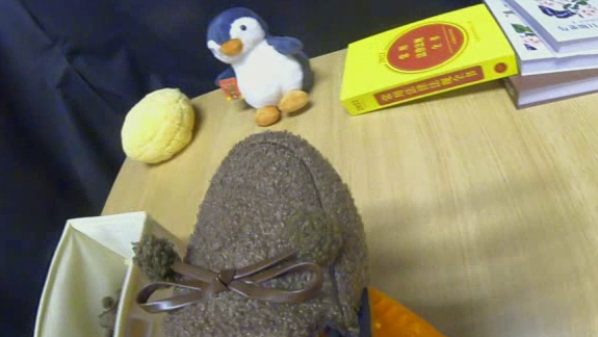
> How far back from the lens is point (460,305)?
Roughly 28.1 cm from the viewpoint.
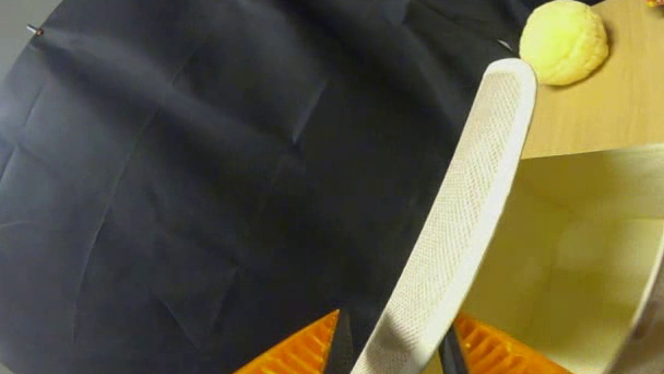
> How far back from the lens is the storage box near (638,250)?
Roughly 27.1 cm from the viewpoint.
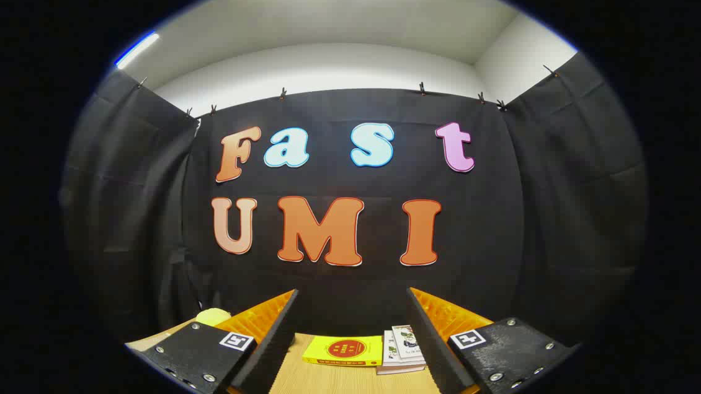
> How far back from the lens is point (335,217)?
Roughly 80.3 cm from the viewpoint.
